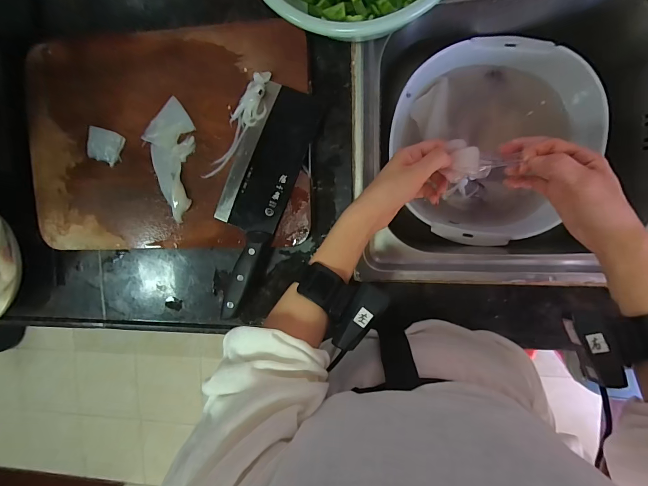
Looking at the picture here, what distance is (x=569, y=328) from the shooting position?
31.8 centimetres

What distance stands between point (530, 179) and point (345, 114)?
0.228m

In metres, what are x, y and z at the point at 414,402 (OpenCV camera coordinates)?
(0.072, 0.127, 0.268)

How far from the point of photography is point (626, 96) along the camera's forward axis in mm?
459

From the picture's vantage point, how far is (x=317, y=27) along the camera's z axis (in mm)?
355

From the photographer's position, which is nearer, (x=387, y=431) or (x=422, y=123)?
(x=387, y=431)

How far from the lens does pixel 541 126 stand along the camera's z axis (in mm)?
545

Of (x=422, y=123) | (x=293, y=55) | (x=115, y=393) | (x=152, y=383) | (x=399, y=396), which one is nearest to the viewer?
(x=399, y=396)

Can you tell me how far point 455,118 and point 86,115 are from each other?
0.542 meters

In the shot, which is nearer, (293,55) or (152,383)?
(293,55)

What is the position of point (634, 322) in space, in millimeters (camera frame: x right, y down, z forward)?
(274, 70, 297)

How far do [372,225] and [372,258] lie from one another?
107 mm

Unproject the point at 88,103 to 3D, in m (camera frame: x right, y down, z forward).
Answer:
(-0.307, -0.183, 0.440)

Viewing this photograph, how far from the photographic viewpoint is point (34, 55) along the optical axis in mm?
440

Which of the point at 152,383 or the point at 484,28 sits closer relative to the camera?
the point at 484,28

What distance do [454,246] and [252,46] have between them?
0.396 metres

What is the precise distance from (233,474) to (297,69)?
1.336 ft

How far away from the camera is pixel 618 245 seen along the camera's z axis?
30.3cm

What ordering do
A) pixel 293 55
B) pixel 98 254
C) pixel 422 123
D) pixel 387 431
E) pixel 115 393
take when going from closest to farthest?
1. pixel 387 431
2. pixel 293 55
3. pixel 98 254
4. pixel 422 123
5. pixel 115 393

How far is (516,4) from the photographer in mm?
461

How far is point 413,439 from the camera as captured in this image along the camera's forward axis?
0.737 ft

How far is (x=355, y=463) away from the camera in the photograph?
20.7cm

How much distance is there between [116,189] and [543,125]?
0.649 metres
